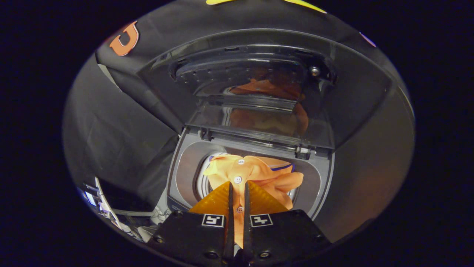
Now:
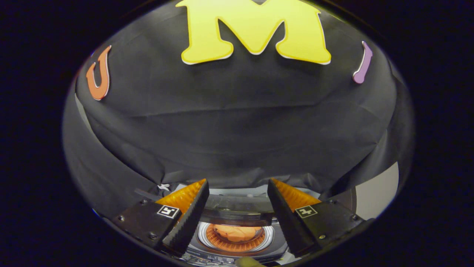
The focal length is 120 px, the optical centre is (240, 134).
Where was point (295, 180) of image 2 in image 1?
hidden
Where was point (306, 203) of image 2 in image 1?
on the gripper
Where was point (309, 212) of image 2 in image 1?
on the gripper
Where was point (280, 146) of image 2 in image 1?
hidden
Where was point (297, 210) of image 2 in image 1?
on the gripper
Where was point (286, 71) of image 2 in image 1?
out of view
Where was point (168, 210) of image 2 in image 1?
on the gripper
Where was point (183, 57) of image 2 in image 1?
out of view
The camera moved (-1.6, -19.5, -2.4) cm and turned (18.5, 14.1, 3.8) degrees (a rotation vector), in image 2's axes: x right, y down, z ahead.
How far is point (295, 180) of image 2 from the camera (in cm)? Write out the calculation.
Same point in image 1: hidden, so can't triangulate
Depth by eye ≈ 90.2 cm
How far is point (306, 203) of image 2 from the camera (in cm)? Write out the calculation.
Same point in image 1: it moves with the camera, so can't triangulate
Depth by eye ≈ 8.0 cm
